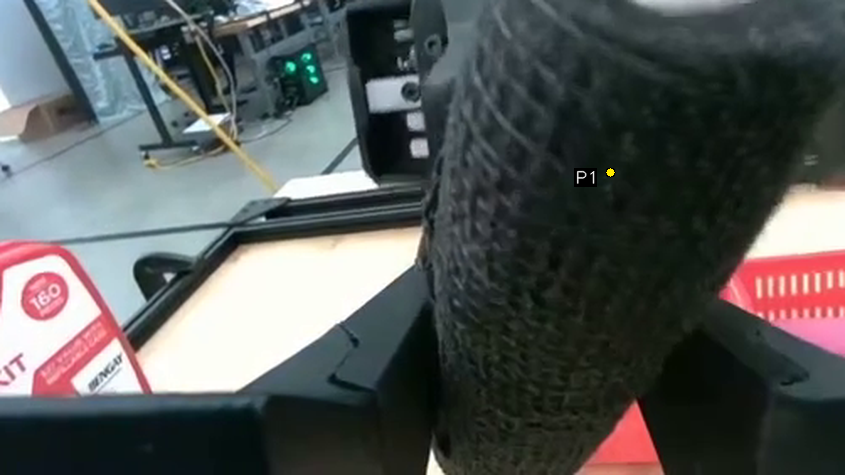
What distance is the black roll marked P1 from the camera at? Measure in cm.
4.8 centimeters
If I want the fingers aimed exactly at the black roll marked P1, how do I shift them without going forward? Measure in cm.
right by 0.2 centimeters; up by 3.9 centimeters
